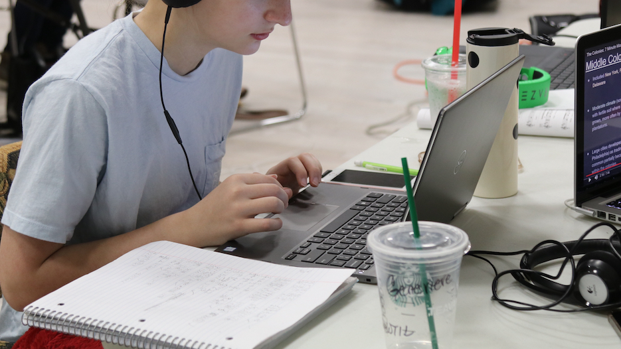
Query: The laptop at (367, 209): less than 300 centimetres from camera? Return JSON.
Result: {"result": true}
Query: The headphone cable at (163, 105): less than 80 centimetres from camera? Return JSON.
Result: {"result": false}
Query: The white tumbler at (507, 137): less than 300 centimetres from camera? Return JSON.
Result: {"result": true}
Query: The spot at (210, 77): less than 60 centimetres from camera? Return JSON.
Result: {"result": false}
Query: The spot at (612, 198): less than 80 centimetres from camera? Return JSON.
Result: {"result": false}
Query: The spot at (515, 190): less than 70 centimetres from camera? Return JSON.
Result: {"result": false}
